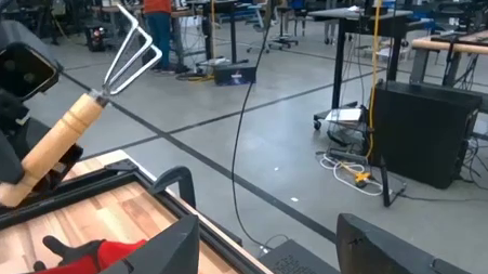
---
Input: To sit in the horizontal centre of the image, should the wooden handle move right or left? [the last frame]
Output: right
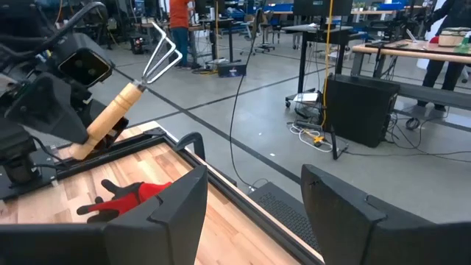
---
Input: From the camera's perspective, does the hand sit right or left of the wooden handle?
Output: right
